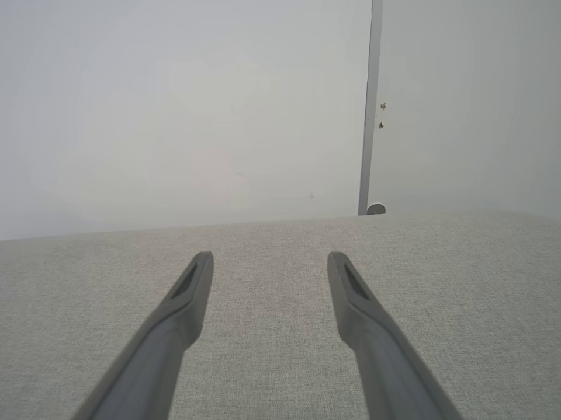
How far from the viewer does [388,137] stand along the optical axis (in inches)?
25.20

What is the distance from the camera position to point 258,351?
0.218 metres

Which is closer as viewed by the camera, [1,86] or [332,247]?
[332,247]

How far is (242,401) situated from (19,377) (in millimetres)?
186

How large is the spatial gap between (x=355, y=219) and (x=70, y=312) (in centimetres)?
35.9

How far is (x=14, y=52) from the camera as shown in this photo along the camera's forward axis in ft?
1.672

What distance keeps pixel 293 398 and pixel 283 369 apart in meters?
0.022

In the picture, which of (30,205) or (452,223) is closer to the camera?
(452,223)

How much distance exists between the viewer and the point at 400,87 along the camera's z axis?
59.9 cm

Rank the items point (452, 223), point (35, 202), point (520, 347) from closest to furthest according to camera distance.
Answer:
point (520, 347) < point (452, 223) < point (35, 202)

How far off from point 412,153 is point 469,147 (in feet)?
0.390

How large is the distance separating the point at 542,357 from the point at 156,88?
634 mm

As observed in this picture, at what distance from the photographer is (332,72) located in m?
0.539

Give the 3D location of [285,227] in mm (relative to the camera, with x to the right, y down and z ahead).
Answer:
(6, 26, 410)

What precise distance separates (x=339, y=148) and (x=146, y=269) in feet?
1.391

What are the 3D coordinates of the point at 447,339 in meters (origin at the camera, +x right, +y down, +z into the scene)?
(0.130, 0.101, 0.220)

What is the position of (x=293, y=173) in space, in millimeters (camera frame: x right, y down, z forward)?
(25, -75, 606)

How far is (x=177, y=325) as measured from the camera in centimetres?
7.4

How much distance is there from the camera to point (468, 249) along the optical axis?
327 millimetres

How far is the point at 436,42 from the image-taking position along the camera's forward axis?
0.568m

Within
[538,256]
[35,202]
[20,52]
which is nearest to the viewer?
[538,256]

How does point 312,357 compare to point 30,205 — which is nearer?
point 312,357

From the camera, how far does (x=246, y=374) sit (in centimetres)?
20.1
